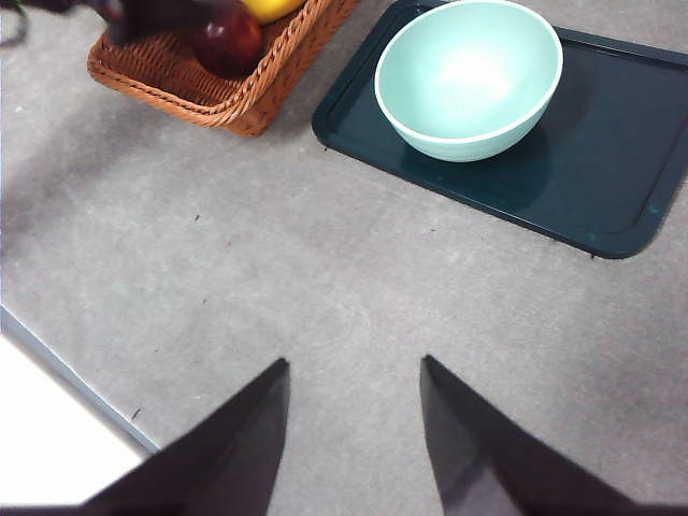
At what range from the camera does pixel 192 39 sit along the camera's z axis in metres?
0.408

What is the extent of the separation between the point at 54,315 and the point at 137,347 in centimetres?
9.2

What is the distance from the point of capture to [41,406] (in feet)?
1.213

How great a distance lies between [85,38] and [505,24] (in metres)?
0.469

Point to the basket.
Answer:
(231, 98)

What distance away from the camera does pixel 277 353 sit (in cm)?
33.6

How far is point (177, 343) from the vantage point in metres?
0.361

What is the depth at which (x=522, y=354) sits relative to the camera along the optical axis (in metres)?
0.296

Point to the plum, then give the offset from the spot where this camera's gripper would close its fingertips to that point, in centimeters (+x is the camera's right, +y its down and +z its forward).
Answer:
[228,42], offset (-10.5, -21.0, 28.6)

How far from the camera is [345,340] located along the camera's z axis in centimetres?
32.8

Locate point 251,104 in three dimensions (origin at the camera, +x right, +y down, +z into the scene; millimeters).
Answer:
(-76, -114, 364)

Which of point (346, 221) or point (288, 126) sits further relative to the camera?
point (288, 126)

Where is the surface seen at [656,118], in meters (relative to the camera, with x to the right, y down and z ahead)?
(0.206, -0.094, 0.330)

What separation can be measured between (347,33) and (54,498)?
1.439ft

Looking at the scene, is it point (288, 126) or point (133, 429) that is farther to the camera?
point (288, 126)

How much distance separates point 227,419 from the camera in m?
0.090

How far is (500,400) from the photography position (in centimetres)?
28.9

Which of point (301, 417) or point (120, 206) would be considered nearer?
point (301, 417)

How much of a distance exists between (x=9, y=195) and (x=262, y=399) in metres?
0.504

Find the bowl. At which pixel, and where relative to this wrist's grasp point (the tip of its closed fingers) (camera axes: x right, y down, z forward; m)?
[468, 74], offset (0.088, -0.170, 0.251)
